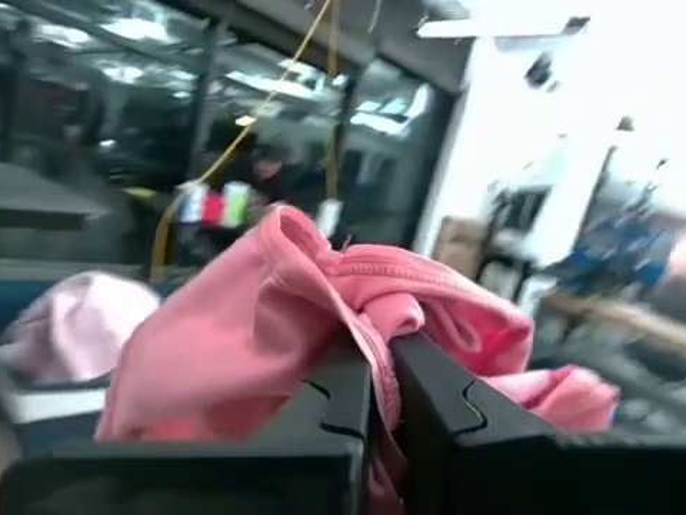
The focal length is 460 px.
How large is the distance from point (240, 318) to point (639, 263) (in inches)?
143.96

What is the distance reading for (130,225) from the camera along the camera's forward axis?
121.84 inches

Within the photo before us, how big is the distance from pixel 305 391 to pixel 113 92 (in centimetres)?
326.4

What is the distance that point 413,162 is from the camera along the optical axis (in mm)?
4196

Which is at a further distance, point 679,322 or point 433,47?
point 433,47

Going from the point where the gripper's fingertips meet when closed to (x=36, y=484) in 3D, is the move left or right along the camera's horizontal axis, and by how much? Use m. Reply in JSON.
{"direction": "left", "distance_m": 0.032}

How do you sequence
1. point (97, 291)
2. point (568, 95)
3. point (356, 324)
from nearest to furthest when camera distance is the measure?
point (356, 324) → point (97, 291) → point (568, 95)

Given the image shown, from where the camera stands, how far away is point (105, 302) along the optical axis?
1.682 feet

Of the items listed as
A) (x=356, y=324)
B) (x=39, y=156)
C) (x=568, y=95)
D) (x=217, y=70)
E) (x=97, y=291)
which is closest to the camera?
(x=356, y=324)

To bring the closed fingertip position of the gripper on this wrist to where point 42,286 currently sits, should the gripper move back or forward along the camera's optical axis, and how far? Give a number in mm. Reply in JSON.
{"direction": "forward", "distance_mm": 503}

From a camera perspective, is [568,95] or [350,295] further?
[568,95]

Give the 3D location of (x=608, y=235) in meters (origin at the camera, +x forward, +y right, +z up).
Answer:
(3.247, 1.857, 0.154)

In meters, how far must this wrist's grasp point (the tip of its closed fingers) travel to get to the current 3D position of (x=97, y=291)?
0.507

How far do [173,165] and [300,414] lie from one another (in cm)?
334.2

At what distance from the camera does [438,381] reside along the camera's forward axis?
0.241 feet

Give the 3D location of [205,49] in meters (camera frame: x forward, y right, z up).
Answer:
(2.993, -0.900, 1.356)

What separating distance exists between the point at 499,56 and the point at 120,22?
9.215ft

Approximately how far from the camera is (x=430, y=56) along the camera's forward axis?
149.04 inches

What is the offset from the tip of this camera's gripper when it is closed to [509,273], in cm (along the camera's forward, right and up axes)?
(337.6, 124.1, -10.5)

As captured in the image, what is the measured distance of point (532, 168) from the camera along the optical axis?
3.592 metres

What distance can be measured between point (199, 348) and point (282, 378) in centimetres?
2.4

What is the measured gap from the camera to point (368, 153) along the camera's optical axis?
12.926 feet

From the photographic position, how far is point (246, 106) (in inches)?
128.64

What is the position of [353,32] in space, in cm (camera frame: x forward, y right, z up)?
(336.7, 7.7, 164.1)

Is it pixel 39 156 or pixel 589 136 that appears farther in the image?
pixel 589 136

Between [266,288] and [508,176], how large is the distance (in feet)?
12.825

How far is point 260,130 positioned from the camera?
3376 mm
